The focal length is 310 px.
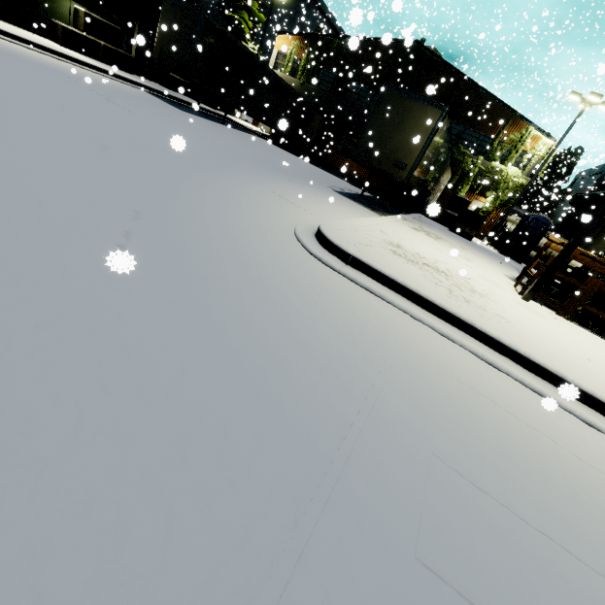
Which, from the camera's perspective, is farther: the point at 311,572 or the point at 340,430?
the point at 340,430

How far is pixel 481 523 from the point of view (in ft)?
6.44

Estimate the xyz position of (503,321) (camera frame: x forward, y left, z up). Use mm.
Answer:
(5346, -3458, -335)

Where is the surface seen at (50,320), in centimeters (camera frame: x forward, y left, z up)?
(194, 158, -12)

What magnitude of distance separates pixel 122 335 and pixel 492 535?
8.84 feet

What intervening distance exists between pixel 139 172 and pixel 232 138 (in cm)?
1117

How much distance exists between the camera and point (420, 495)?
1.96 m

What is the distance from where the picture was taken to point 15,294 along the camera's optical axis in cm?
201

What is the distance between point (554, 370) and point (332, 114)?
94.2 feet

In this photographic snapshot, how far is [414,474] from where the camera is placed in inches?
82.0

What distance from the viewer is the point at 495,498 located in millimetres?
2200

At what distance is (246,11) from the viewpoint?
91.0 ft

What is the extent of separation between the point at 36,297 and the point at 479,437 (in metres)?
3.60

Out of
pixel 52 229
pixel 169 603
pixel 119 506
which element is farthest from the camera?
pixel 52 229

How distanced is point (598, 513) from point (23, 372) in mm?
4187

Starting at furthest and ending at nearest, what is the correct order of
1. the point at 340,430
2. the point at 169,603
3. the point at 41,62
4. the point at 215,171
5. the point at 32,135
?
the point at 41,62, the point at 215,171, the point at 32,135, the point at 340,430, the point at 169,603

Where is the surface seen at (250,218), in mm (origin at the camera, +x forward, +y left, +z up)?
(5346, 899, 1433)

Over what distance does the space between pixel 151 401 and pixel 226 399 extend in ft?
1.45

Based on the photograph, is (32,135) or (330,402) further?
(32,135)

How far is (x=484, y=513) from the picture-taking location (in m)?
2.05

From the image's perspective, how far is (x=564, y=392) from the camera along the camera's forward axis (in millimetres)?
2485

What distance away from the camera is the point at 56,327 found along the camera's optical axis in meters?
1.92

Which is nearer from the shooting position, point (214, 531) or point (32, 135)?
point (214, 531)
